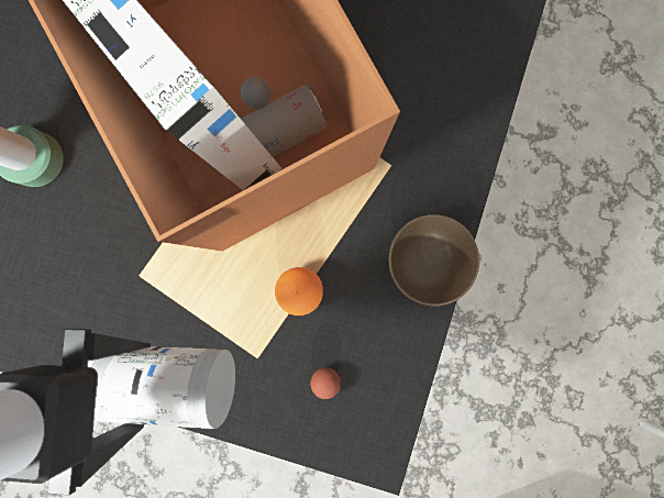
What depth does the camera see pixel 26,419 at, in cm? Just the number.
21.0
Does the bowl located at 433,259 sit beyond the 30 cm mark from the camera? True or false?
true
The bottle located at 165,387 or pixel 161,188, which one's closer?
bottle located at 165,387
Could you estimate how far pixel 349,164 is from the camera, in cm? Just the number.
47.7
Tell me which of pixel 133,432 and the ball located at 325,383 is more distant from the lens.
ball located at 325,383
Pixel 341,372 is less than 100 cm from camera, true? True or false?
true
Could you tell me how far apart the bottle located at 165,387 and the bowl located at 433,259 really are, in cm? Just the number.
40.8
Depth of pixel 42,140 from the viewer, in cm? Just the number.
56.1
